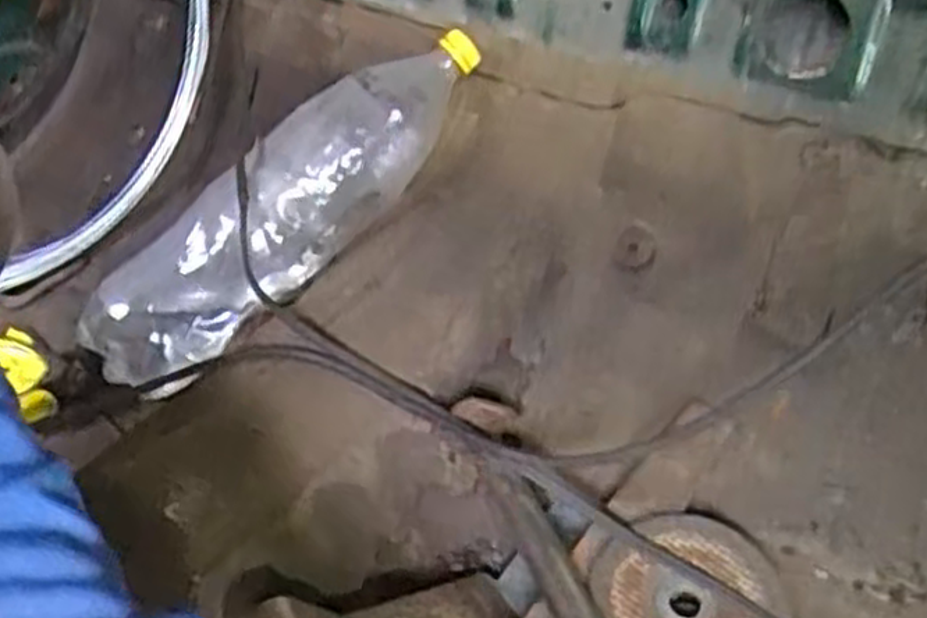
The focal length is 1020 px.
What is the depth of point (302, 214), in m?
0.66
